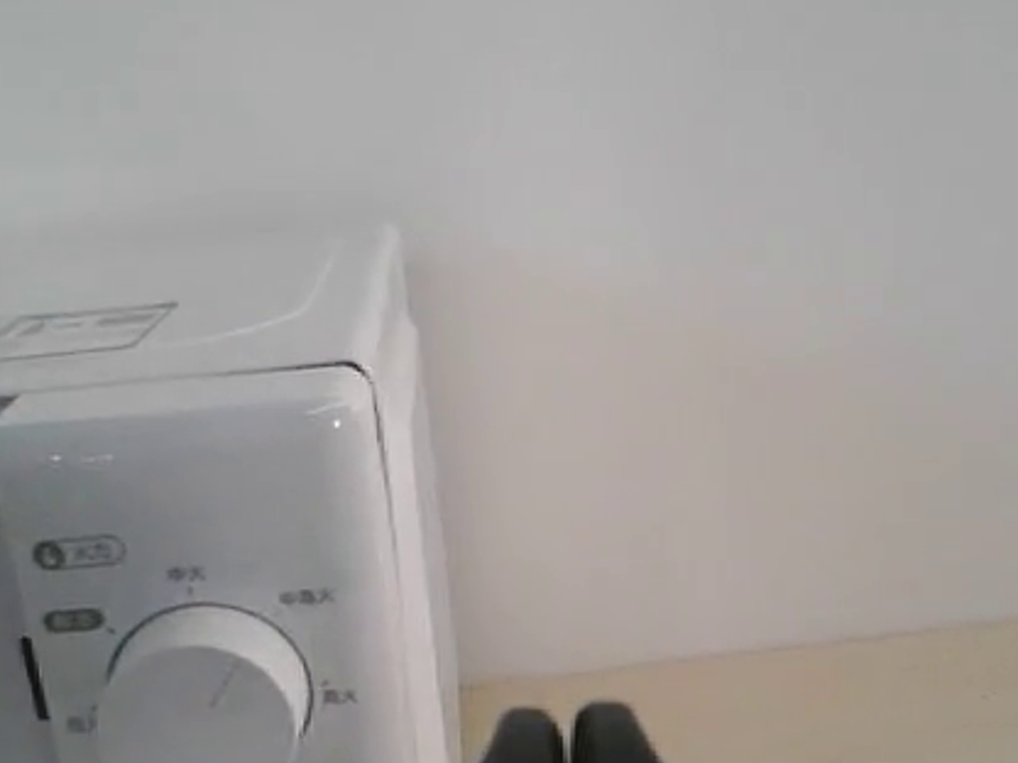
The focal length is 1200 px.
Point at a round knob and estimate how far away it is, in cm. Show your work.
Location: (204, 710)
Edges: (110, 679), (298, 742)
Span in pixels = √((298 − 110)² + (742 − 679)²) = 198 px
Real span ≈ 4.2 cm
Distance from the camera = focal length × real span ÷ span in pixels = 1200 × 4.2 ÷ 198 = 25.5 cm
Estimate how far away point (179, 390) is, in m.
0.27
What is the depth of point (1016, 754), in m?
0.55
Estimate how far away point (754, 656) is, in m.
0.66
